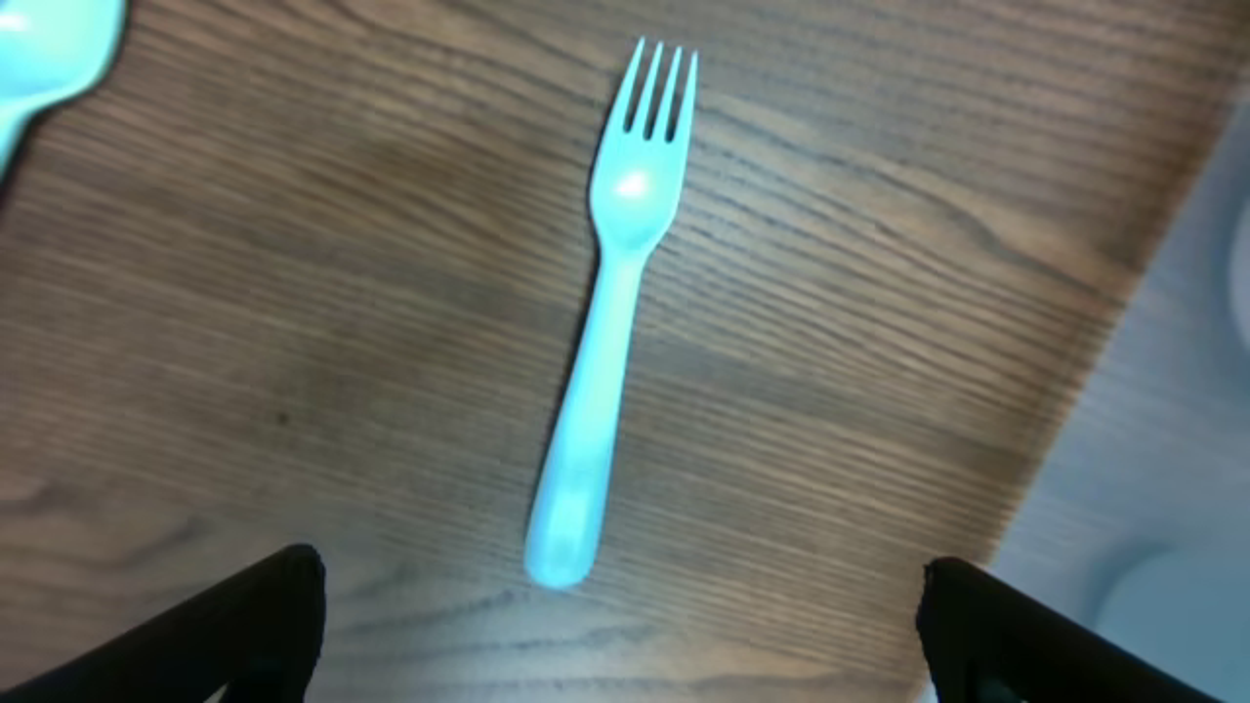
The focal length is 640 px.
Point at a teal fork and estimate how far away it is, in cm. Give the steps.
Pixel: (610, 311)
Edge pixels: (555, 589), (663, 47)
Apparent span = √((663 - 555)² + (589 - 47)²) = 553 px
Physical span ≈ 16.2 cm
Distance from the camera = focal length · physical span / apparent span = 640 · 16.2 / 553 = 18.7 cm
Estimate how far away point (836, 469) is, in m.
0.205
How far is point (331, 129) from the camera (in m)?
0.172
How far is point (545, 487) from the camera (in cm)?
18.9
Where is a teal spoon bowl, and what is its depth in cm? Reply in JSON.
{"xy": [47, 47], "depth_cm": 15.6}
